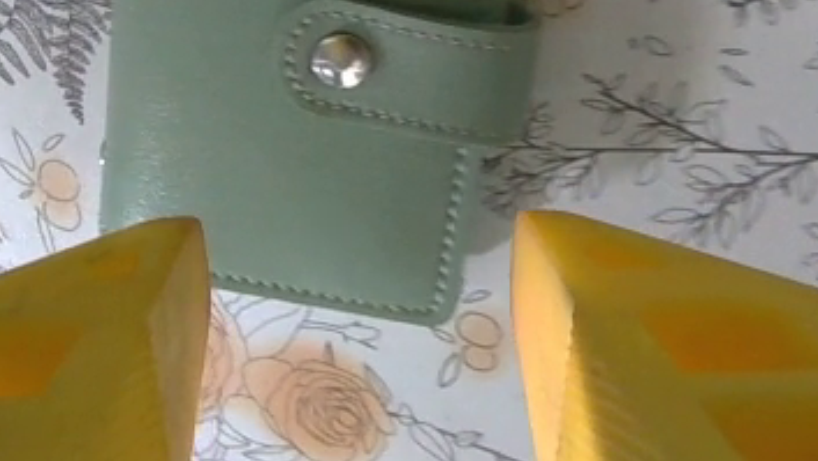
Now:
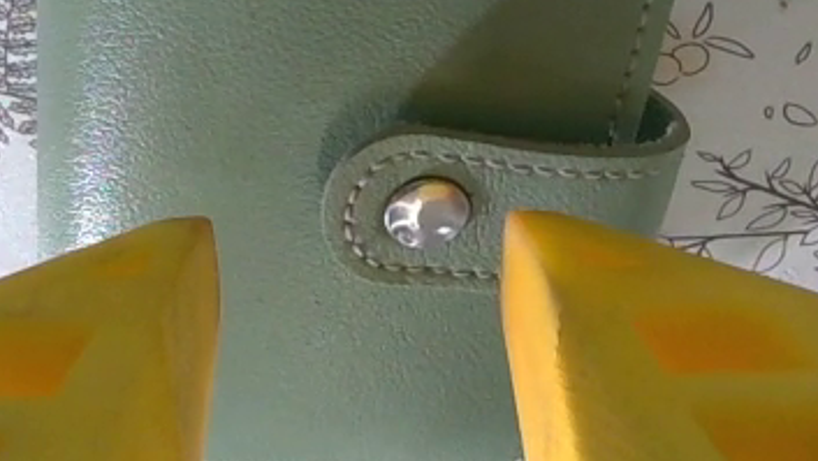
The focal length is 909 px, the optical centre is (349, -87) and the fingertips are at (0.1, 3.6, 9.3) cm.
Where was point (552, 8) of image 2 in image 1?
out of view
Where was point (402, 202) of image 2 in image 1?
[324, 50]
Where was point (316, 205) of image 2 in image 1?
[271, 49]
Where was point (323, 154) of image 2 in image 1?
[278, 14]
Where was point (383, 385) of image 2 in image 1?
[323, 209]
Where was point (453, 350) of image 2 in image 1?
[367, 181]
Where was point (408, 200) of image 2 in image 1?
[328, 49]
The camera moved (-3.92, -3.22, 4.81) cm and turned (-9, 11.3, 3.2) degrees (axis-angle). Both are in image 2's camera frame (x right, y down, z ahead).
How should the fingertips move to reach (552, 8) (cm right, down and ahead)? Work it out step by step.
Same point in image 1: out of view, so can't triangulate
Depth by eye ≈ 10.0 cm
Right of the camera = (x − centre x) × depth ÷ focal length = (552 − 349) × 10.0 ÷ 909 = 2.2 cm
Down from the camera = (y − centre y) × depth ÷ focal length = (8 − (-87)) × 10.0 ÷ 909 = 1.0 cm
From the fingertips = (right, down, depth) − fingertips = (2.2, 1.0, 10.0) − (0.1, 3.6, 9.3) = (2.1, -2.6, 0.7) cm
If I closed now, would that point be between the fingertips? no
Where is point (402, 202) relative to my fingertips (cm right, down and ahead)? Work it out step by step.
Same point in image 1: (324, 50)
Lens distortion: small
Corrected for the turn = (324, 50) rotated by (9, -11.3, -3.2) degrees = (146, -86)
Disparity in y = -86 − 202 = -288 px
Pixels from centre = -86 − (-87) = 1 px
Depth = (focal length × move down − pixels from centre × move ahead) ÷ disparity = (909 × (-3.22) − 1 × 4.81) ÷ (-288) = (-2926.98 − 4.81) ÷ (-288) = -2931.79 ÷ (-288) = 10.2 cm
Right of the camera = (x − centre x) × depth ÷ focal length = (402 − 349) × 10.2 ÷ 909 = 0.6 cm
Down from the camera = (y − centre y) × depth ÷ focal length = (202 − (-87)) × 10.2 ÷ 909 = 3.2 cm
From the fingertips = (right, down, depth) − fingertips = (0.6, 3.2, 10.2) − (0.1, 3.6, 9.3) = (0.5, -0.4, 0.9) cm
If I closed now, would that point be between the fingertips? maybe
